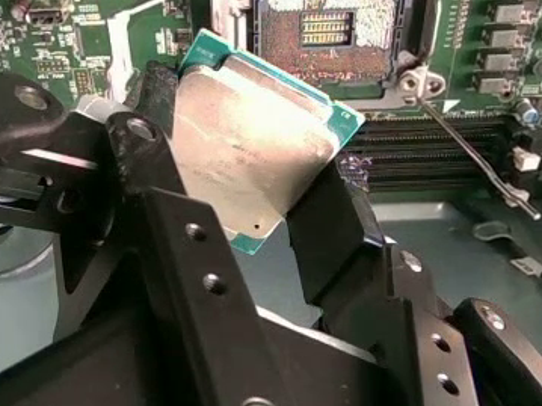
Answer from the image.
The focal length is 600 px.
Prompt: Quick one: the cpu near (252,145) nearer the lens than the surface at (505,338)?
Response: no

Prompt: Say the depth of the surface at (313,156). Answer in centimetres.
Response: 15

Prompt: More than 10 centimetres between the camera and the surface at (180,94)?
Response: yes

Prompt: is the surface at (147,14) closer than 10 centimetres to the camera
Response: no

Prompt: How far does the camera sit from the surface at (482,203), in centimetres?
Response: 30

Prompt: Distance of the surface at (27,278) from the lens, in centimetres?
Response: 26

